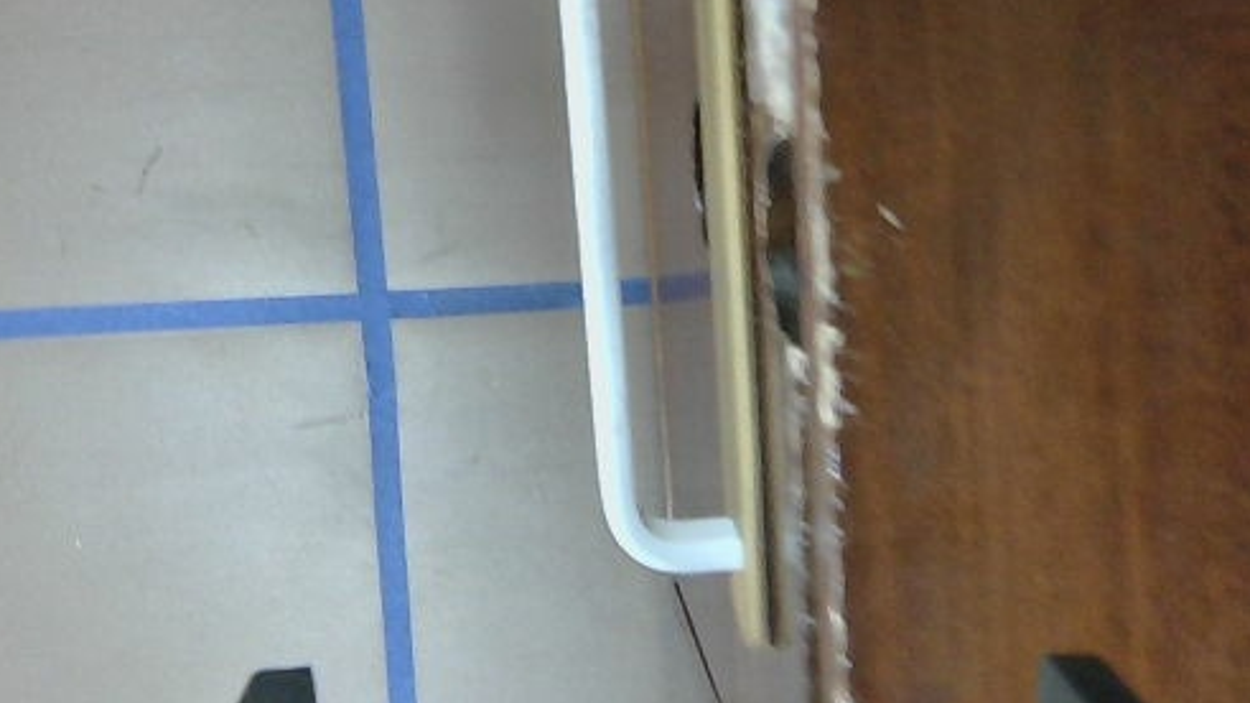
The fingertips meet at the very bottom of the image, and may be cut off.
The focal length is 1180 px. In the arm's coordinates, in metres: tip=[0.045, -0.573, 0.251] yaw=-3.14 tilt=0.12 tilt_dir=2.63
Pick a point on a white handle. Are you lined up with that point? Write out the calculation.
White handle: at (675, 546)
Spot straight below the gripper: (590, 447)
Error right in the image: about 0.019 m
Error up in the image: about -0.022 m
Image right, in the arm's axes = (cos(yaw), sin(yaw)) = (cos(-3.14), sin(-3.14)) = (-1.000, -0.002)
Image up, in the arm's axes = (-sin(yaw), cos(yaw)) = (0.002, -1.000)
Move = error right * image right + error up * image up = 0.019 * (-1.000, -0.002) + (-0.022) * (0.002, -1.000) = (-0.019, 0.022) m
Goal = tip + move = (0.045, -0.573) + (-0.019, 0.022) = (0.026, -0.551) m
Length of the move = sqrt((-0.019)^2 + 0.022^2) = 0.029 m
Lined up (within 0.02 m)? 0.029 >= 0.02, so no
